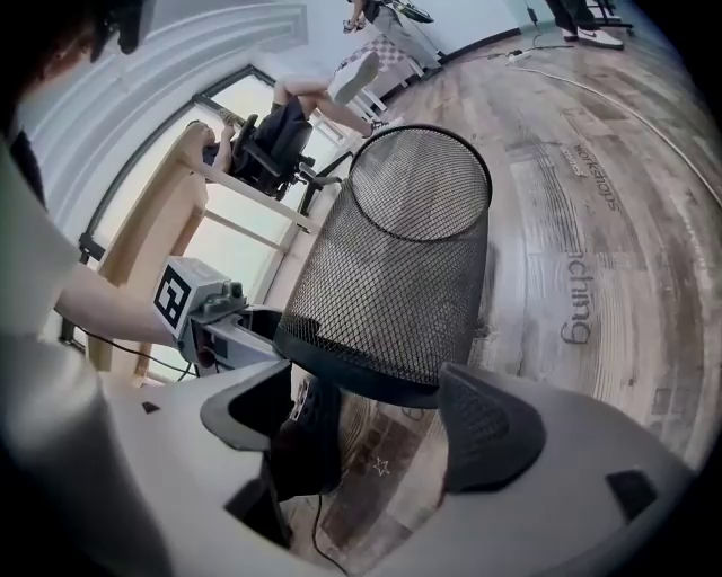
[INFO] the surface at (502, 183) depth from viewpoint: 263 mm
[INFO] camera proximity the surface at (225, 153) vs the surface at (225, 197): The surface at (225, 153)
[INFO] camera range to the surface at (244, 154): 719 mm
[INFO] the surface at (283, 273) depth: 1110 mm
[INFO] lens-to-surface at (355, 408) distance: 305 mm
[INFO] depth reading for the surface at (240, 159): 744 mm
